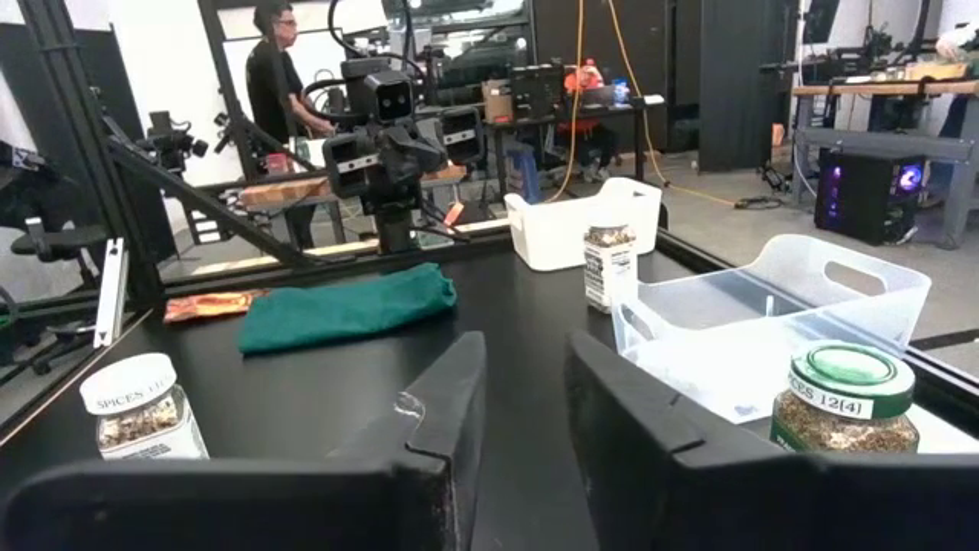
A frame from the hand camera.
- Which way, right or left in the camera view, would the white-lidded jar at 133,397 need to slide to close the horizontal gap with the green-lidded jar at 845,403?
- Right.
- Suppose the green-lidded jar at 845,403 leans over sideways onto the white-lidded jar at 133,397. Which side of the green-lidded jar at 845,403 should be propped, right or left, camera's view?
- Left.
